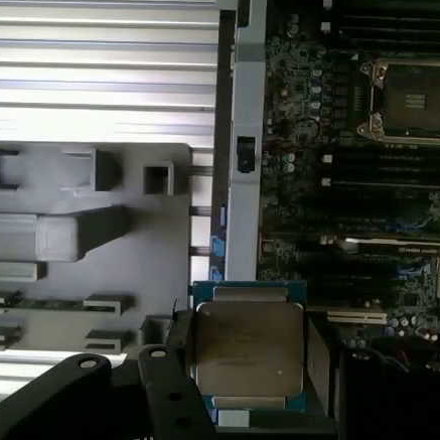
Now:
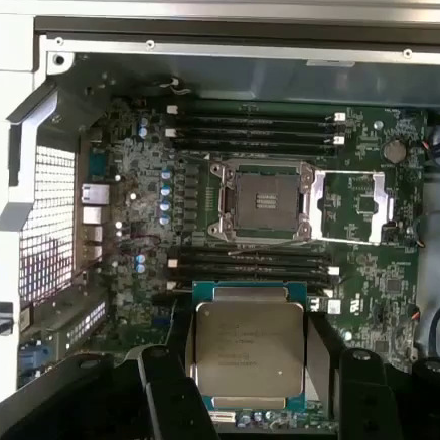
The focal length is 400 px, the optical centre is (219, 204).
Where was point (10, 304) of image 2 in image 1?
[249, 141]
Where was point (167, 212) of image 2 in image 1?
[316, 112]
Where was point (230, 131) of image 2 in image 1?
[379, 29]
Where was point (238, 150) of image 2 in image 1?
[386, 49]
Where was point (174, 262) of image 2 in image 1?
[329, 157]
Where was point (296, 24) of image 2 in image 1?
out of view
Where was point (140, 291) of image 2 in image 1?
[285, 193]
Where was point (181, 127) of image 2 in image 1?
[334, 22]
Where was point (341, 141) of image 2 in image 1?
out of view
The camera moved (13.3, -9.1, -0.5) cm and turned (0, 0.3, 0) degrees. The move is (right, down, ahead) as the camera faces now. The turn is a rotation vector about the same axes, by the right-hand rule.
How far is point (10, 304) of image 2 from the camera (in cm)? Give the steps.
In image 1: (249, 141)
Lens distortion: small
Without the rotation = (249, 141) rotated by (0, -0.3, 0) degrees = (247, 141)
Shift in x = 247 - 10 = 237 px
Pixels from centre = 247 - 219 = 28 px
Depth = (focal length · move right - pixels from centre · move ahead) / shift = (400 · 13.3 - 28 · (-0.5)) / 237 = (5320 - (-14)) / 237 = 5334 / 237 = 22.5 cm
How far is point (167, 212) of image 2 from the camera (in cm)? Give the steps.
In image 1: (316, 112)
Lens distortion: small
Without the rotation = (316, 112) rotated by (0, -0.3, 0) degrees = (314, 112)
Shift in x = 314 - 167 = 147 px
Pixels from centre = 314 - 219 = 95 px
Depth = (focal length · move right - pixels from centre · move ahead) / shift = (400 · 13.3 - 95 · (-0.5)) / 147 = (5320 - (-47.5)) / 147 = 5367.5 / 147 = 36.5 cm
